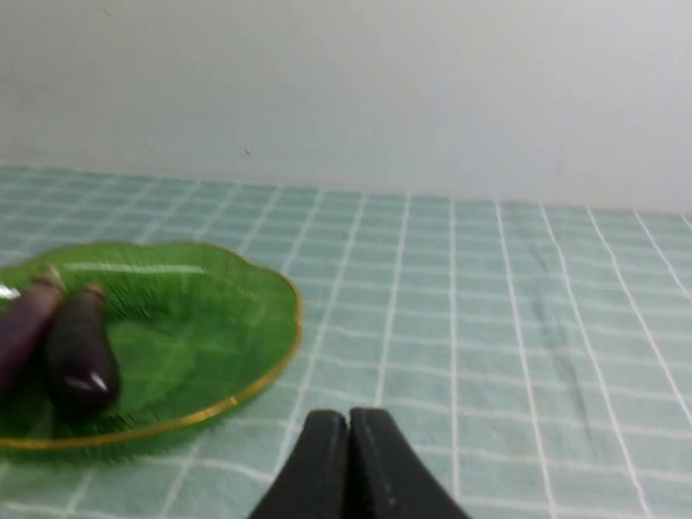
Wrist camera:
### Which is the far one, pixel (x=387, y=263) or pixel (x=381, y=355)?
Pixel (x=387, y=263).

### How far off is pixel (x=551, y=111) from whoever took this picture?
73.9 centimeters.

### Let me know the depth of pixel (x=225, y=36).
75.0 centimeters.

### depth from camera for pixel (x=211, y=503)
35.1 centimeters.

